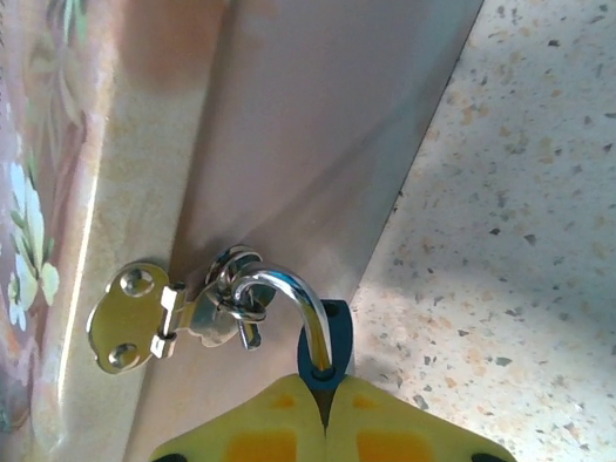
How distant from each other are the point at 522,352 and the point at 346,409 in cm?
5.5

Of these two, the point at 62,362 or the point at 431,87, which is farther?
the point at 431,87

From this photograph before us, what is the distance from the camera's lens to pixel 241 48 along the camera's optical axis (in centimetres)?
6.8

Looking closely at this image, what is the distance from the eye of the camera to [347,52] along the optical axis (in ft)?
0.280

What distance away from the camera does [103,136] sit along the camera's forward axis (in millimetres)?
61

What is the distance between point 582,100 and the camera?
3.82 inches

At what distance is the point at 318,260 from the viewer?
116 mm

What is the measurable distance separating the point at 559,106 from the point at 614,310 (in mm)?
46

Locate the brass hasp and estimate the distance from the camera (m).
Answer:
[132,317], 0.077 m

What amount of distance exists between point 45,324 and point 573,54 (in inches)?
4.65

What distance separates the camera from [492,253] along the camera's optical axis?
0.112m

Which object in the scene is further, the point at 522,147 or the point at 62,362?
the point at 522,147

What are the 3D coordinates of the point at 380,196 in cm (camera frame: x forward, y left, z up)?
(12.2, -1.9, 0.9)

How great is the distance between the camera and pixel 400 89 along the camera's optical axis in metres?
0.104

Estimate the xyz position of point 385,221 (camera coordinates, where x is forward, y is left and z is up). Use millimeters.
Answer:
(132, -22, 3)

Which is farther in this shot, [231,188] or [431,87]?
[431,87]

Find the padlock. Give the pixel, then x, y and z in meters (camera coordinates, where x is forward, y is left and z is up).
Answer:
[327, 352], at (0.090, -0.004, -0.024)

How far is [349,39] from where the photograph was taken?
0.084m
